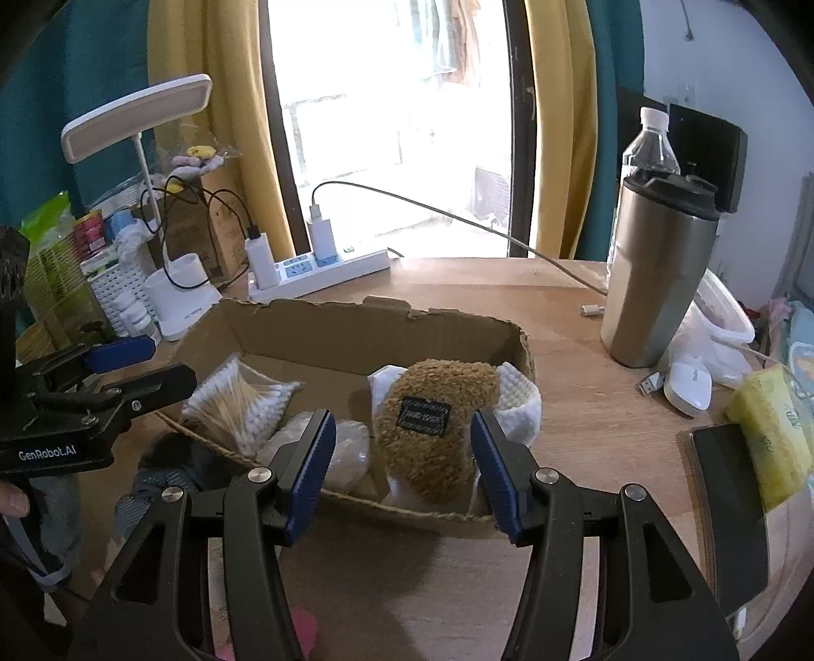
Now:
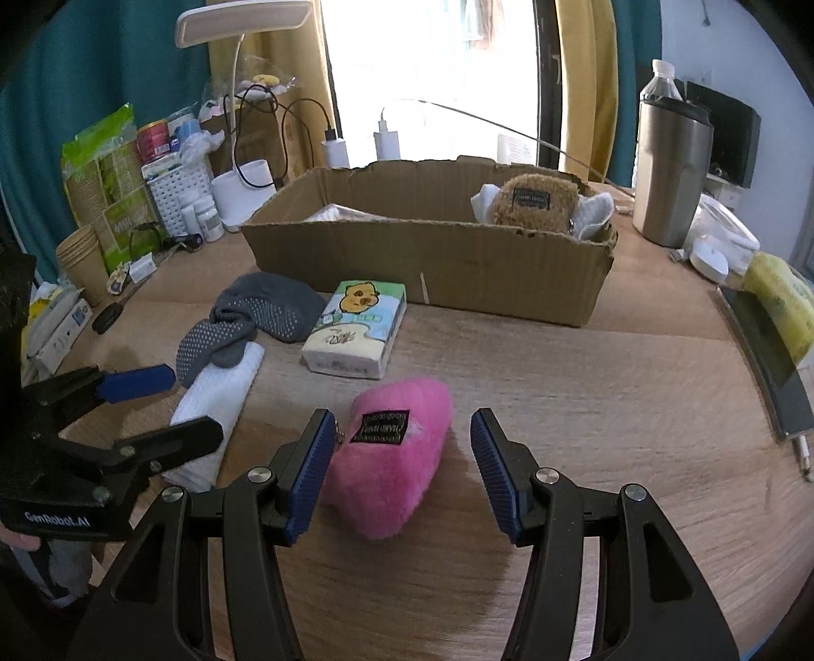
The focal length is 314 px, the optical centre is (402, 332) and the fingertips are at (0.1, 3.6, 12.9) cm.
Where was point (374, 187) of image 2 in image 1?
[280, 327]
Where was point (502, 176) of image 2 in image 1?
[417, 327]
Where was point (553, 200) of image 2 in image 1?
[454, 416]
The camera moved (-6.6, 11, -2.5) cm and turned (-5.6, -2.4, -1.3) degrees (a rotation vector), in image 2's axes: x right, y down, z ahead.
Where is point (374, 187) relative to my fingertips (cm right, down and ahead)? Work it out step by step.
Same point in image 1: (280, 327)
Lens distortion: too large to triangulate
Depth ≈ 28.4 cm
Right of the camera ≈ -2.7 cm
Down from the camera ≈ -14.2 cm
Offset = (right, down, depth) − fingertips = (-2.7, -14.2, 28.4) − (0.1, 3.6, 12.9) = (-2.8, -17.8, 15.5) cm
Would the fingertips close on that exact spot? no
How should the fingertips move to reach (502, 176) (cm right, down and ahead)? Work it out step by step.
Same point in image 1: (417, 327)
Lens distortion: too large to triangulate
Depth ≈ 23.9 cm
Right of the camera ≈ 8.8 cm
Down from the camera ≈ -13.6 cm
Offset = (right, down, depth) − fingertips = (8.8, -13.6, 23.9) − (0.1, 3.6, 12.9) = (8.7, -17.2, 11.0) cm
Would the fingertips close on that exact spot? no
